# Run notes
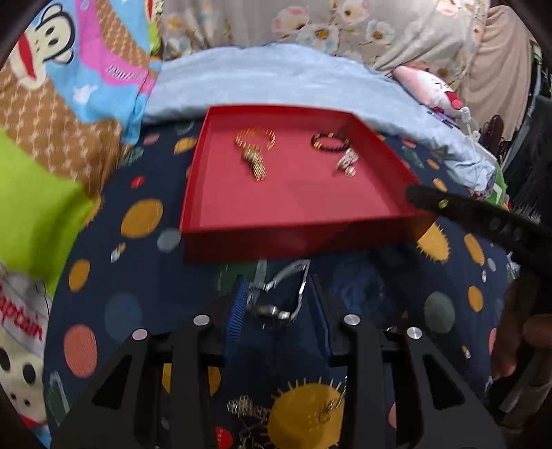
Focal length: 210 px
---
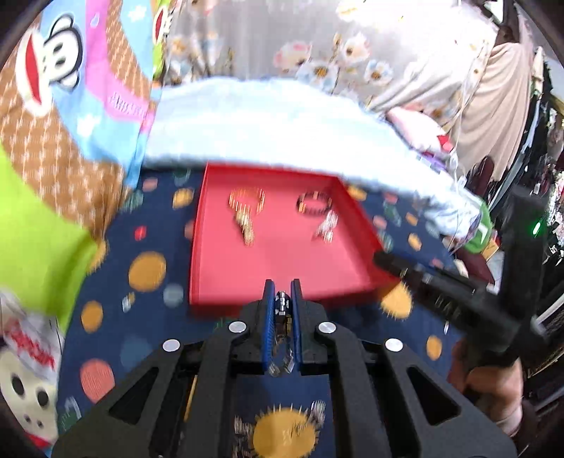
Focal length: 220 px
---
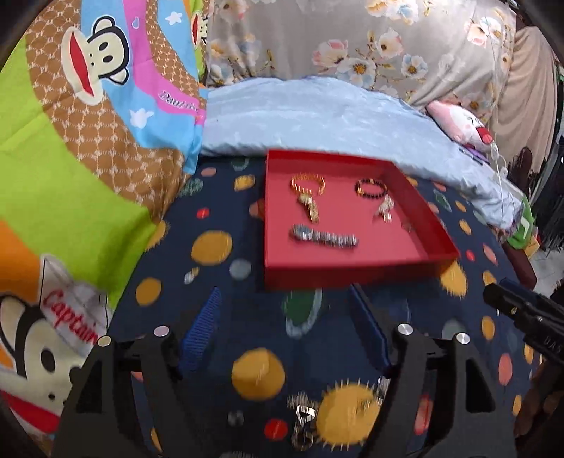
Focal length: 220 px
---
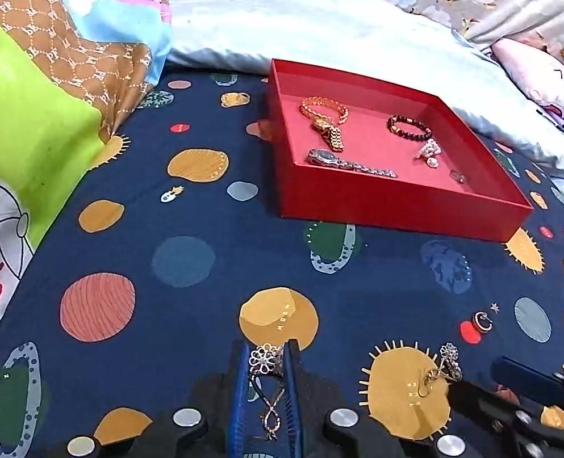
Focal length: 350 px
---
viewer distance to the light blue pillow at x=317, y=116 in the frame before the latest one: 56 cm
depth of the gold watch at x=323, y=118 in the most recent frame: 38 cm
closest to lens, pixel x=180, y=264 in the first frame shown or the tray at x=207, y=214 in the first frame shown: pixel x=180, y=264 in the first frame shown
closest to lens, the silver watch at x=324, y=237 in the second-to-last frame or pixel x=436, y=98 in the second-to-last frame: the silver watch at x=324, y=237 in the second-to-last frame
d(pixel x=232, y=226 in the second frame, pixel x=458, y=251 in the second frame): 111 cm
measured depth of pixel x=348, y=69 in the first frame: 78 cm
